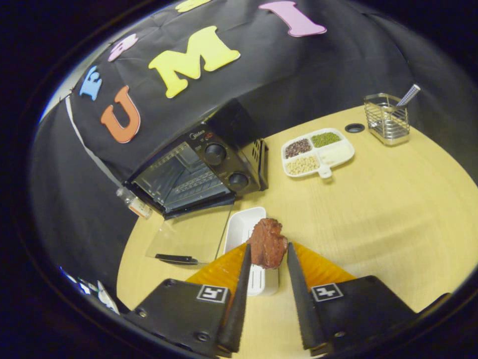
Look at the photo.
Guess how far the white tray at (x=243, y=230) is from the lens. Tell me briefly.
The distance from the camera to the white tray at (x=243, y=230) is 263 millimetres.
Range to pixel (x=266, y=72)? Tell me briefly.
Seen from the camera, pixel (x=266, y=72) lies at a depth of 448 millimetres.
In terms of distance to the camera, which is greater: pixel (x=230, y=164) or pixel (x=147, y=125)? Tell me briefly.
Looking at pixel (x=230, y=164) and pixel (x=147, y=125), the one further back is pixel (x=147, y=125).
